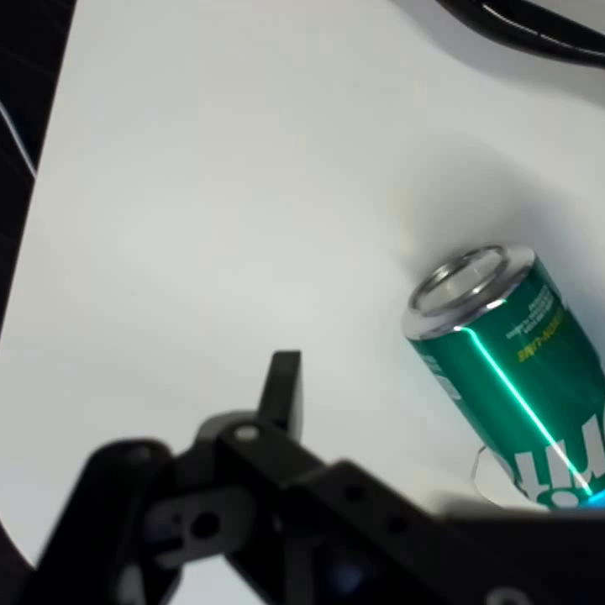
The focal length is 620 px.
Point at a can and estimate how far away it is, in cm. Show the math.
Location: (523, 379)
Opposite edges: (471, 425), (590, 341)
Apparent size = √((590 − 471)² + (425 − 341)²) = 146 px
Physical size ≈ 5.9 cm
Distance = focal length × physical size / apparent size = 620 × 5.9 / 146 = 25.1 cm
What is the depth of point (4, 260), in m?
1.02
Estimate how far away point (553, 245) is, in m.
0.31
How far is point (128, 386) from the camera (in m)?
0.34
